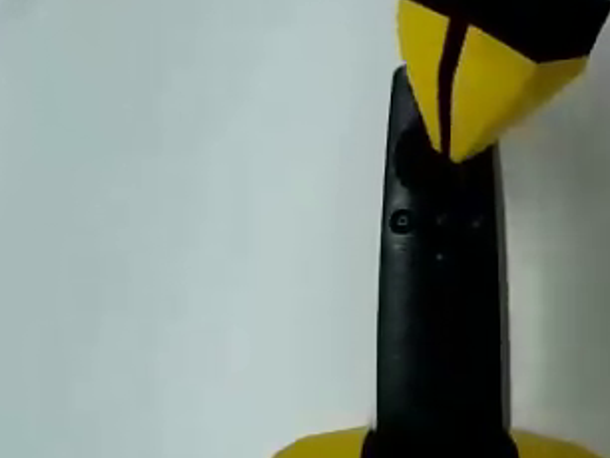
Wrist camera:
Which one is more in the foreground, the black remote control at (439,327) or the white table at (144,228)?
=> The black remote control.
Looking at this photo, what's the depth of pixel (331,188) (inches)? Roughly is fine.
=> Approximately 6 inches.
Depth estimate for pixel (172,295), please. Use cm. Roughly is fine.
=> Approximately 17 centimetres.
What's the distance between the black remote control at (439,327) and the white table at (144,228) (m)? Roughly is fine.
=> Approximately 0.13 metres.
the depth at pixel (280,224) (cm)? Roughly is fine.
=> Approximately 16 centimetres.
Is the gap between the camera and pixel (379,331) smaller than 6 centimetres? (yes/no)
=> No.
